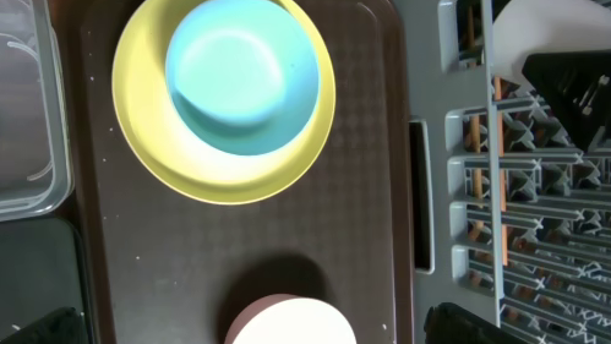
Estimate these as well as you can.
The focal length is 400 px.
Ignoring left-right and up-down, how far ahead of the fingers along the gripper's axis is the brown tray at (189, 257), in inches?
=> approx. 8 inches
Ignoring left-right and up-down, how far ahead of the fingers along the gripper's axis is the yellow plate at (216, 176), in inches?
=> approx. 9 inches
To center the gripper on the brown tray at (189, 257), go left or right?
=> left
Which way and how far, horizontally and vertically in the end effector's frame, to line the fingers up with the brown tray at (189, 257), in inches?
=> 2 inches to the left / 5 inches down
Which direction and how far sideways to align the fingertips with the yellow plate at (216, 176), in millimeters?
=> 31 millimeters to the left
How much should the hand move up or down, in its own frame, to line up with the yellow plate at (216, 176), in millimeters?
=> 70 millimeters down
